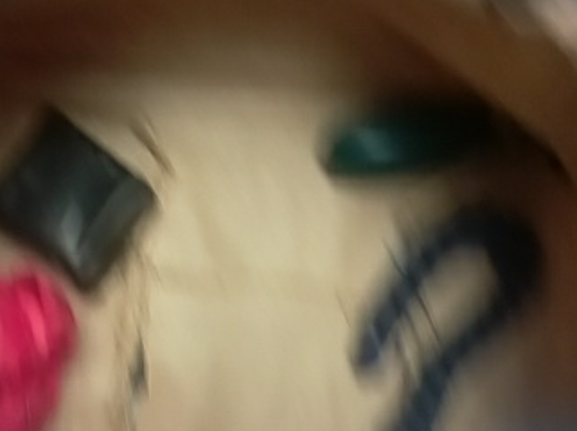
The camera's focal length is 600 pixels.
> Depth-wise, the black box near (72, 194) or the surface at (410, 87): which comes first? Tell me briefly.
It looks like the black box near (72, 194) is nearer.
> camera to the surface at (389, 293) distance pls
Tell me briefly.
Somewhere near 24.2 cm.
> What's the spatial distance between the black box near (72, 194) and the surface at (177, 187)? Tell me briefly.
Estimated: 4.0 cm.
> So how far away from us is the surface at (319, 334) in this picture? Tell me briefly.
Close to 23.2 cm.
